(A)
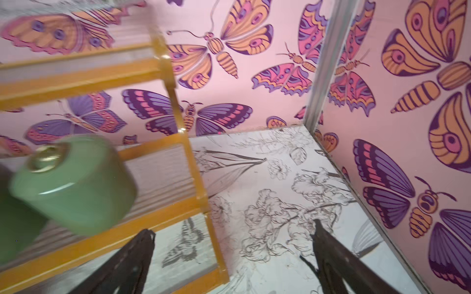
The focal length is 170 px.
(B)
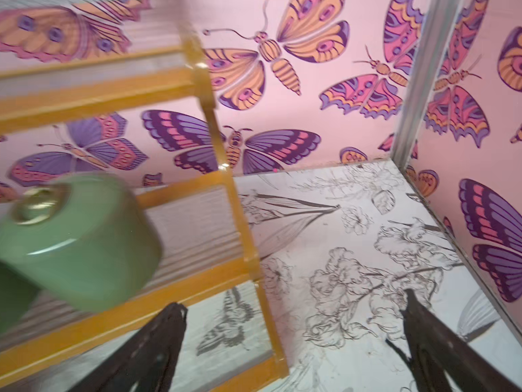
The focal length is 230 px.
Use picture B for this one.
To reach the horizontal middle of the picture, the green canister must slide right.
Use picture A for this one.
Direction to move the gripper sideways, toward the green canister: left.
